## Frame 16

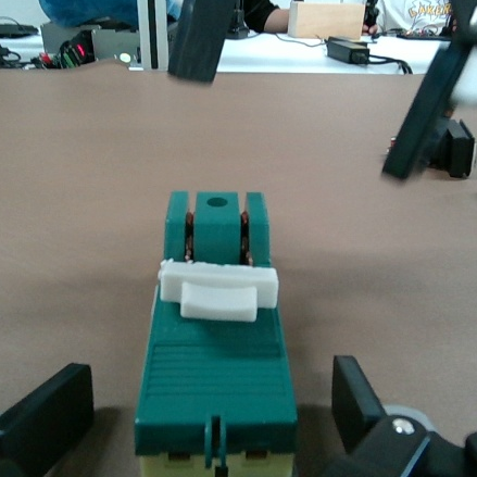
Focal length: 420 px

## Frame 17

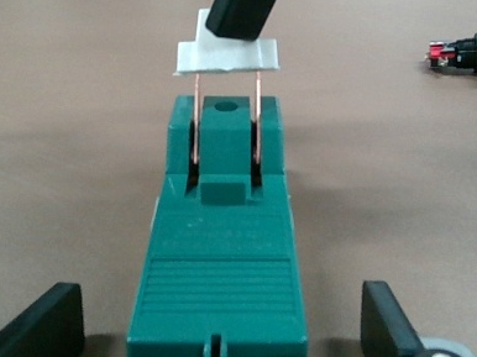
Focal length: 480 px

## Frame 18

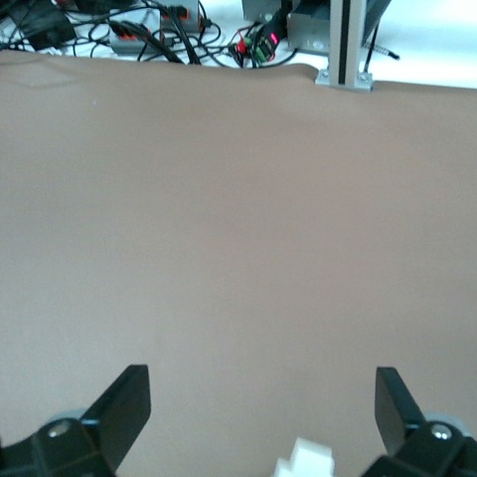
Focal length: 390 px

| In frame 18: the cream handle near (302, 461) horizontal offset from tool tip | 2.1 cm to the right. |
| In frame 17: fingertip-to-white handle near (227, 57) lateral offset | 0.2 cm to the right. |
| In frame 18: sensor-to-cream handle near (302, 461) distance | 25.6 cm. |
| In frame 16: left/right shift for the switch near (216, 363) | 0.4 cm to the right. |
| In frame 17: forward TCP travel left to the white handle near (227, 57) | 2.9 cm. |
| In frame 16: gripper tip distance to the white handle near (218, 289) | 5.2 cm. |
